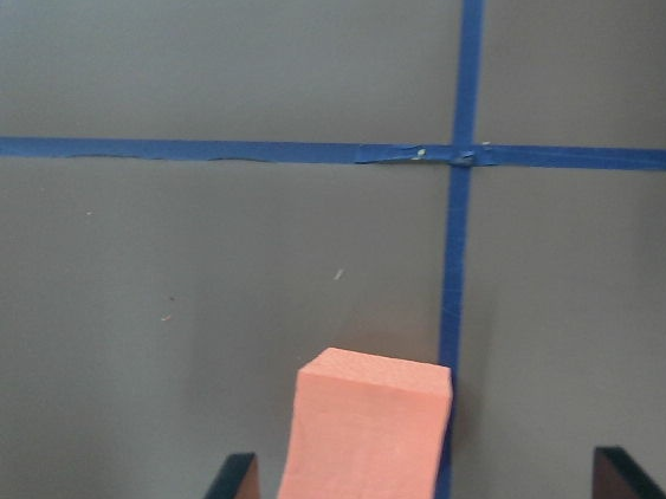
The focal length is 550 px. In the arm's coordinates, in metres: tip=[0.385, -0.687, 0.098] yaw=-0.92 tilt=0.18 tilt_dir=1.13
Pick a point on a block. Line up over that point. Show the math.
Block: at (424, 484)
Where the gripper would land: (424, 429)
Offset right in the image: about -0.001 m
Offset up in the image: about -0.021 m
Image right, in the arm's axes = (cos(yaw), sin(yaw)) = (cos(-0.92), sin(-0.92)) = (0.606, -0.796)
Image up, in the arm's axes = (-sin(yaw), cos(yaw)) = (0.796, 0.606)
Move = offset right * image right + offset up * image up = -0.001 * (0.606, -0.796) + (-0.021) * (0.796, 0.606) = (-0.017, -0.012) m
Target = tip + move = (0.385, -0.687) + (-0.017, -0.012) = (0.368, -0.699) m
Length of the move = sqrt((-0.017)^2 + (-0.012)^2) = 0.021 m
Lined up to begin with (within 0.02 m)? 0.021 >= 0.02, so no
